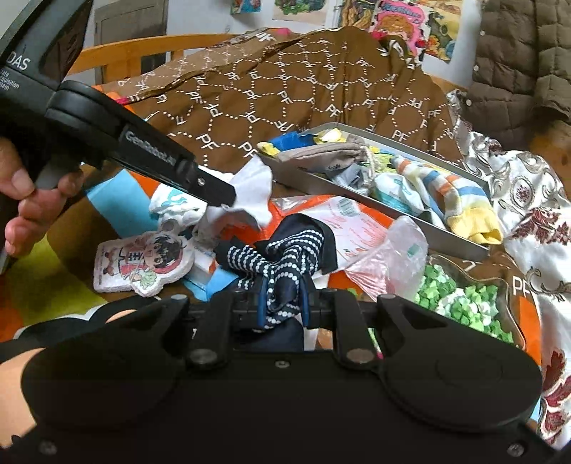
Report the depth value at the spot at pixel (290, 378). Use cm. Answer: 5.3 centimeters
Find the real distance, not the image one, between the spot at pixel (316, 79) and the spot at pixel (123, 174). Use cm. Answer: 54.9 centimeters
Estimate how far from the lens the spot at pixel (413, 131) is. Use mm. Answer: 576 millimeters
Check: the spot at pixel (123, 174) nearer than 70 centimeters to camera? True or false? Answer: true
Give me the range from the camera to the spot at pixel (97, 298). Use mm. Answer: 215 millimeters
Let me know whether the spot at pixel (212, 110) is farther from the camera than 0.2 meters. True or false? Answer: true
